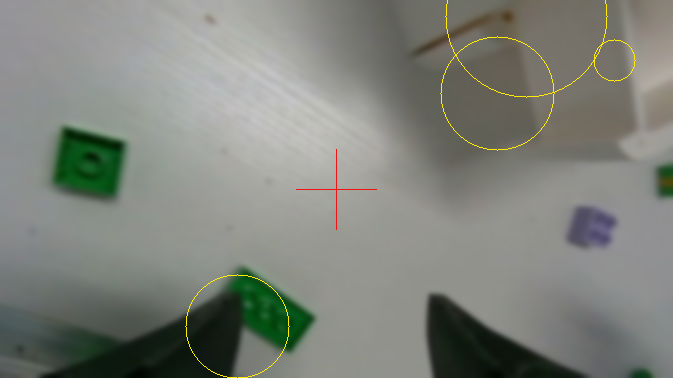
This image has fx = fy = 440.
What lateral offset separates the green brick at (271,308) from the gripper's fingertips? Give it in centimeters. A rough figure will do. 5 centimetres to the left
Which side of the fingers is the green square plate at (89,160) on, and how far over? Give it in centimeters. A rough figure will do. 14 centimetres to the left
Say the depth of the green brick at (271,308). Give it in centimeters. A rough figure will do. 30 centimetres
